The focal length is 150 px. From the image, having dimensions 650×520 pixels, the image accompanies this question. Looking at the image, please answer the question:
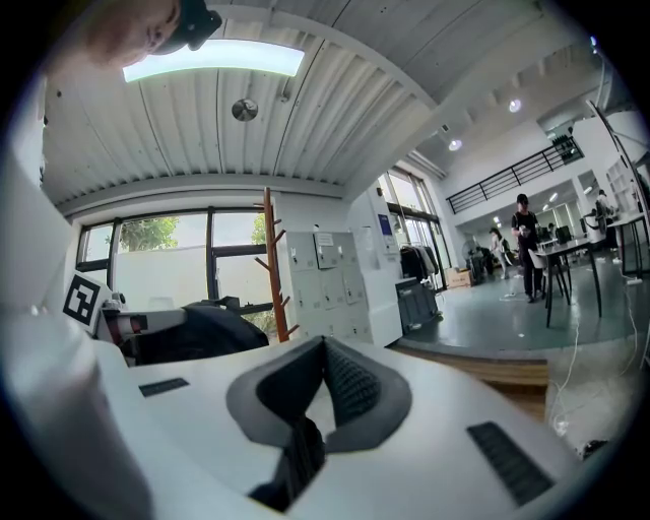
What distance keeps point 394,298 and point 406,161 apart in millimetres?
5261

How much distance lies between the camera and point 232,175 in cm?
171.8

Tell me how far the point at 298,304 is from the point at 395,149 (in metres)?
2.108

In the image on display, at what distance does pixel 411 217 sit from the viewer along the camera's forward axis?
4317mm

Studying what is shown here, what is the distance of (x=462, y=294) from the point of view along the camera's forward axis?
3195mm

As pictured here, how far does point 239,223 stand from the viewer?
2.050 meters

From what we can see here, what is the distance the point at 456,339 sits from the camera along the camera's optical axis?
139.2 cm

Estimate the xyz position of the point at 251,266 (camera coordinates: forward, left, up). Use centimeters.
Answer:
(199.0, 105.3, -9.3)

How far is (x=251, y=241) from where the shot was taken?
2073mm

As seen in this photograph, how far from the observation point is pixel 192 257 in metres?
1.655

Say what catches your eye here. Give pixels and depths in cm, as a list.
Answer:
- backpack (198, 332): 17.3 cm
- coat rack (271, 267): 61.3 cm

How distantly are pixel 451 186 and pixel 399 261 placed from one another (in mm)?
5633

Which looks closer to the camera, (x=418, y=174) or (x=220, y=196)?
(x=220, y=196)

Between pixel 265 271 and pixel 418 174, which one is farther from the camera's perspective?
pixel 418 174

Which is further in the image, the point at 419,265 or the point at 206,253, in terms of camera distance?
the point at 419,265

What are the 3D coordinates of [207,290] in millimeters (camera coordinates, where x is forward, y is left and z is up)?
(1659, 1544, -402)

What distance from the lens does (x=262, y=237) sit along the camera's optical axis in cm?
215.8

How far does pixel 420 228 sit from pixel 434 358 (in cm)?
423.7
